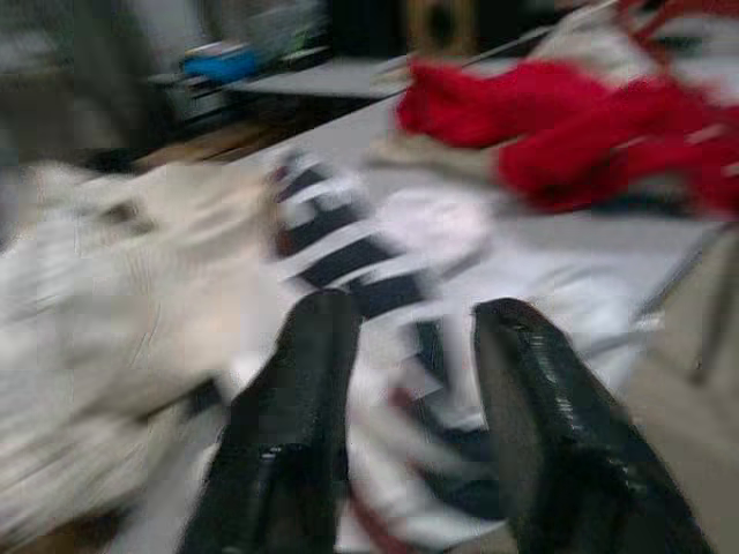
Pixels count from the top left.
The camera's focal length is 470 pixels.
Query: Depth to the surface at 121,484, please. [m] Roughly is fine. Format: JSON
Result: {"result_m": 0.23}
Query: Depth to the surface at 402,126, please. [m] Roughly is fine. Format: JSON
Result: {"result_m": 0.70}
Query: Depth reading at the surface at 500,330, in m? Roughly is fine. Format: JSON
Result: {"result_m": 0.08}
